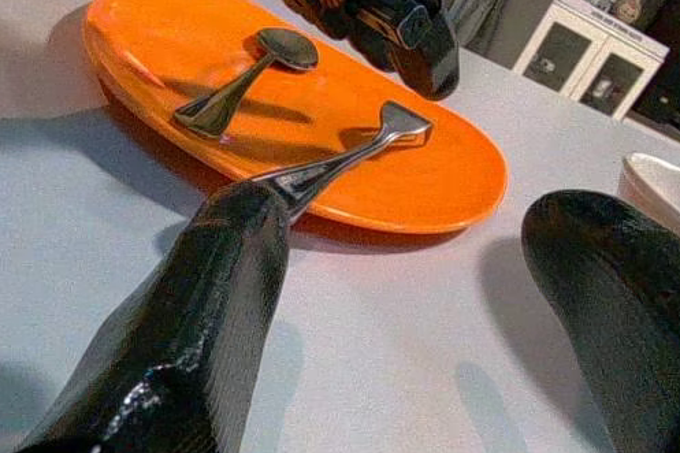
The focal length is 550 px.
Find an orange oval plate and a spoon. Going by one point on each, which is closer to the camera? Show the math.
Orange oval plate: at (167, 39), depth ≈ 27.6 cm
Spoon: at (205, 117), depth ≈ 20.9 cm
Compare the depths: 20.9 < 27.6
Answer: spoon
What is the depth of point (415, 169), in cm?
28.2
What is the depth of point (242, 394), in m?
0.075
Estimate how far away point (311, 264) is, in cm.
18.1
